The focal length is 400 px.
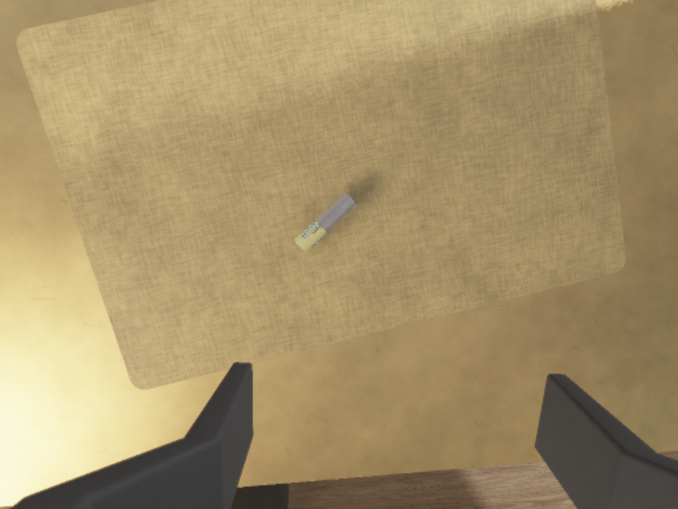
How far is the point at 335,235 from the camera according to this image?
382 millimetres

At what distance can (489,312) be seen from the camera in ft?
1.331

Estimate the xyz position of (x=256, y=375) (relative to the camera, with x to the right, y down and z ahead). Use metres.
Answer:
(-0.083, 0.121, 0.398)

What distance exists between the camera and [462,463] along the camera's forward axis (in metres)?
0.429

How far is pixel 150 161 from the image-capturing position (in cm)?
36.0

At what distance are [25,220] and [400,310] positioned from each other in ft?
1.176

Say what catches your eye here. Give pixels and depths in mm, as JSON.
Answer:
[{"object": "battery", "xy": [326, 222], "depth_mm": 362}]

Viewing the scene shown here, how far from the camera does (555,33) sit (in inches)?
14.55

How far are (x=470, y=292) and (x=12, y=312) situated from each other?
0.439 meters

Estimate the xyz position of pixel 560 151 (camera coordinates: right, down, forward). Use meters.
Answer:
(0.216, -0.100, 0.386)

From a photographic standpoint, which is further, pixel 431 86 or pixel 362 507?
pixel 362 507

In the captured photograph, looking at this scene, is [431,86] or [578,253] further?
[578,253]

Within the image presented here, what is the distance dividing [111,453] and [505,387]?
40.8 centimetres

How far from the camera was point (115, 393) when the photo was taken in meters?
0.390

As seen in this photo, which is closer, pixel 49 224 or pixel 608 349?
pixel 49 224

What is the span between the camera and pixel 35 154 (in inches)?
13.88

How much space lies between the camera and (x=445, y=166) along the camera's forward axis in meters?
0.380

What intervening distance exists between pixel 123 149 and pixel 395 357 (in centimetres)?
32.4
